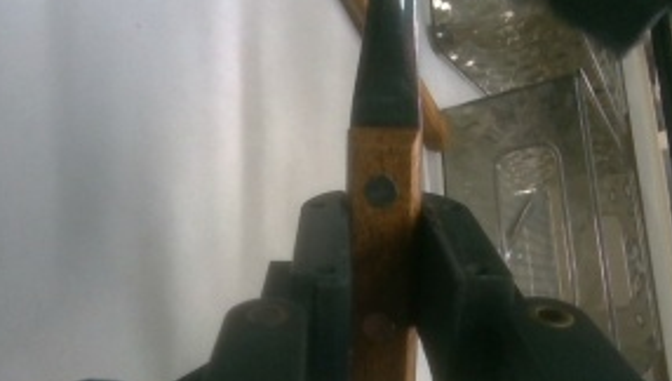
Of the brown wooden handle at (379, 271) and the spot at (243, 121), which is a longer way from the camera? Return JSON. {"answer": "spot at (243, 121)"}
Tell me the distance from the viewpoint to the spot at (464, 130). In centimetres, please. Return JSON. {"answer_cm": 27.4}
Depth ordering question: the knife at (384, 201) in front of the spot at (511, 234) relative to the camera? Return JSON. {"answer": true}
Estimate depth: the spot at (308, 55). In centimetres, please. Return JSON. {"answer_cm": 19.3}
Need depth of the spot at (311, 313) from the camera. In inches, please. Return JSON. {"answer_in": 2.8}
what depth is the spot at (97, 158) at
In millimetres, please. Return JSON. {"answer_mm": 116}
